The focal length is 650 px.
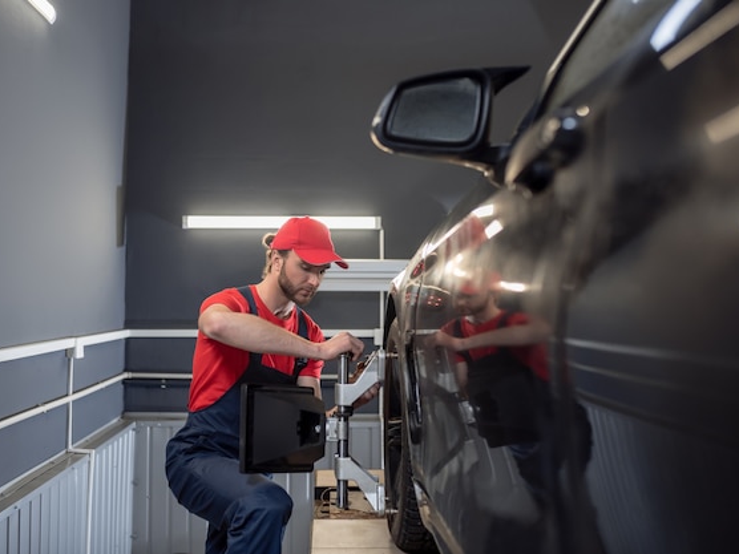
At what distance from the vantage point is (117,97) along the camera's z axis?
14.2 feet

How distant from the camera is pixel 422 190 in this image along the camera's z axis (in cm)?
458

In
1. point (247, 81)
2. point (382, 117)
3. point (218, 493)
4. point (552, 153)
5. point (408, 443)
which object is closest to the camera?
point (552, 153)

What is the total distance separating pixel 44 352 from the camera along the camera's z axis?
303cm

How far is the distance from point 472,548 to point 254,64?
4.19 m

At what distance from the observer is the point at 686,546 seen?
49cm

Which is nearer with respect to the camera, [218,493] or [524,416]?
[524,416]

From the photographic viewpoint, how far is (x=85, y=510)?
3356 millimetres

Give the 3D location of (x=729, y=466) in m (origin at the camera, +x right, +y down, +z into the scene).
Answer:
(0.25, 0.13, 0.45)

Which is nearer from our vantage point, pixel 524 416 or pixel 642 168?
pixel 642 168

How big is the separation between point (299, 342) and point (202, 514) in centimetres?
68

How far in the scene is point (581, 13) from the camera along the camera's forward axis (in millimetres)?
4881

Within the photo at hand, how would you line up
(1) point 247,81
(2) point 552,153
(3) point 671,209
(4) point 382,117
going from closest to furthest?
(3) point 671,209
(2) point 552,153
(4) point 382,117
(1) point 247,81

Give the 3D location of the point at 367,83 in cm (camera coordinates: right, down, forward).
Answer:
(-1, -138, 461)

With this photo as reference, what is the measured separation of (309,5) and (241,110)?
910 mm

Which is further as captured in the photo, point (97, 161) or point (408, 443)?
point (97, 161)

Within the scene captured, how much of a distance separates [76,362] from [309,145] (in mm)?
2095

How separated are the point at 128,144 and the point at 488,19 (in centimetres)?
272

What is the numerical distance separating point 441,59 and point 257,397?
3.43 metres

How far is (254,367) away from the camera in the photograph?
2.52 metres

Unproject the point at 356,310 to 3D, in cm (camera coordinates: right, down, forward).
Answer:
(-9, 23, 452)

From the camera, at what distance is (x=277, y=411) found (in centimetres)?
210

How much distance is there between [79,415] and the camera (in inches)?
141
